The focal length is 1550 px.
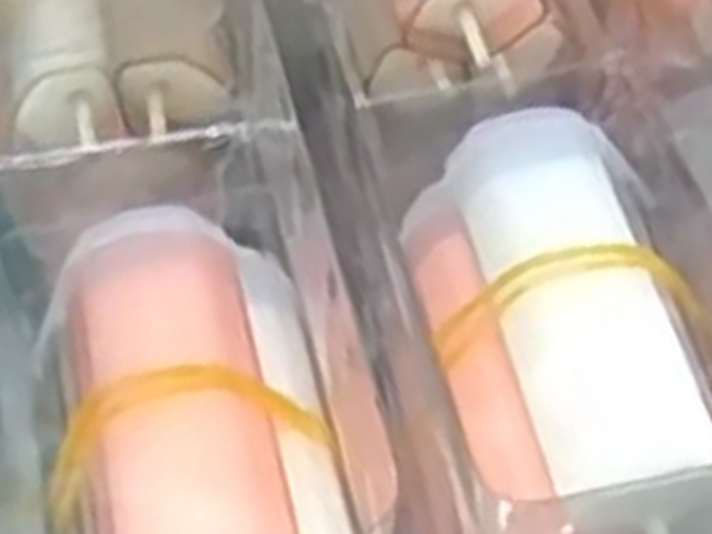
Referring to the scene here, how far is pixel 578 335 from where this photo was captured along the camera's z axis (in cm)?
19.4

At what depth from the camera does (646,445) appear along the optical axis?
18.8 cm

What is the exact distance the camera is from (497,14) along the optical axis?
25.0 centimetres

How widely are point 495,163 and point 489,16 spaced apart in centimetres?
4.5

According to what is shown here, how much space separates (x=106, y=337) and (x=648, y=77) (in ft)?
0.342

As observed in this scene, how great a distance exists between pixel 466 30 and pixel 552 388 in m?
0.078

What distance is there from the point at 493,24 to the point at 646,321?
74mm

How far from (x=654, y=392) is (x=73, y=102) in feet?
0.346

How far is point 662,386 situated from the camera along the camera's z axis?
0.626ft

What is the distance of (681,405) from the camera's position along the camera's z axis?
19.0 centimetres

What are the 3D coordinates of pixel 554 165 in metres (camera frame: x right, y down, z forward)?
(0.027, -0.014, 0.212)

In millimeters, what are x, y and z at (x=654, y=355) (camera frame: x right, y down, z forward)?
(37, 11, 192)

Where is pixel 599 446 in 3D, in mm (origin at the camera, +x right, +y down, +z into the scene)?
(30, 22, 189)

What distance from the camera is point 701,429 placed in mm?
188

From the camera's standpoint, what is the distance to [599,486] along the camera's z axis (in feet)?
0.615

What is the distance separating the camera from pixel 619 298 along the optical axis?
7.65 inches

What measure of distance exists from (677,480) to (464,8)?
96 millimetres

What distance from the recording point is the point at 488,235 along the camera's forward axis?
21.1cm
